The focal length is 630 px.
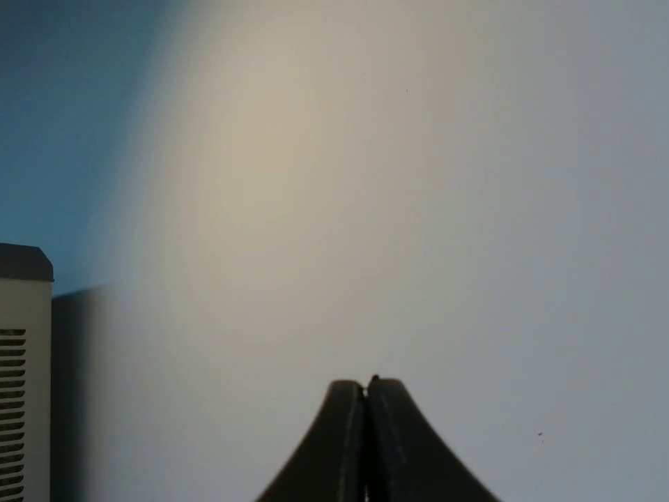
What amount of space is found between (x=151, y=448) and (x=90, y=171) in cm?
50.9

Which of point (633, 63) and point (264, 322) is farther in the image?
point (264, 322)

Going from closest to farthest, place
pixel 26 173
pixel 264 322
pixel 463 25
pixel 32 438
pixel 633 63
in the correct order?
1. pixel 633 63
2. pixel 463 25
3. pixel 264 322
4. pixel 32 438
5. pixel 26 173

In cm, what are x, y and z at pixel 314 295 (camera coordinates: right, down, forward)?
(-2.6, 5.8, 81.8)

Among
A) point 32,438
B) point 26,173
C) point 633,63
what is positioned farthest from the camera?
point 26,173

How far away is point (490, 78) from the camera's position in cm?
68.0

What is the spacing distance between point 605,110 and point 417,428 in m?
0.59

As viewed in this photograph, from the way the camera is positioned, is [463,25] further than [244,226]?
No

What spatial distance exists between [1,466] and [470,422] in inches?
31.05

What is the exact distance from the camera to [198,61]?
98.7cm

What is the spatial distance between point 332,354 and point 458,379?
177mm

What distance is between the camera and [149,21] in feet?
3.51

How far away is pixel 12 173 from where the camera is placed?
1.34 metres

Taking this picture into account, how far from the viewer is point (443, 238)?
2.311 feet

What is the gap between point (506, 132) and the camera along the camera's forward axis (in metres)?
0.67

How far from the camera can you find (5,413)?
1.05 metres

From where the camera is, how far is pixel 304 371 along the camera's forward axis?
2.697 feet

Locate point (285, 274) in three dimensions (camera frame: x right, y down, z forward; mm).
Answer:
(-66, 32, 852)

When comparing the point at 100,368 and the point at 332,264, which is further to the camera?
the point at 100,368

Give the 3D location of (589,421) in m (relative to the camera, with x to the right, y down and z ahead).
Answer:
(0.243, 0.162, 0.596)

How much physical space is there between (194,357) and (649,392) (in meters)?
0.64

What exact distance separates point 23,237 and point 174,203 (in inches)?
18.63

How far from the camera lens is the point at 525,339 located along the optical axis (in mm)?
638
